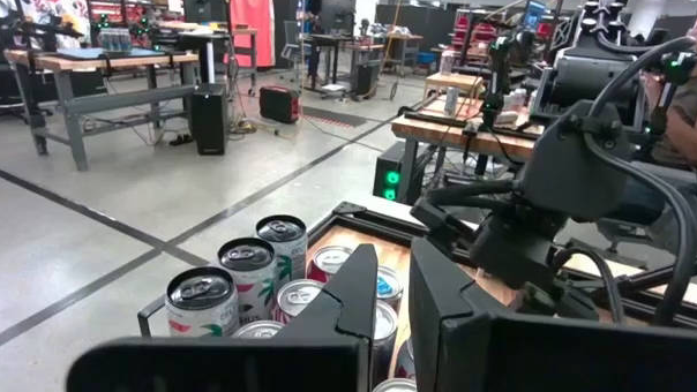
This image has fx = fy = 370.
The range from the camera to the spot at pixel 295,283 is 0.37 m.
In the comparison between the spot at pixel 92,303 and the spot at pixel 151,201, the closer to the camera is the spot at pixel 92,303.
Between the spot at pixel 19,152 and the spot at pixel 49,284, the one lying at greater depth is the spot at pixel 19,152.
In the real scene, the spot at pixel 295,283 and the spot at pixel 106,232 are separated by 2.40 m, point to point.
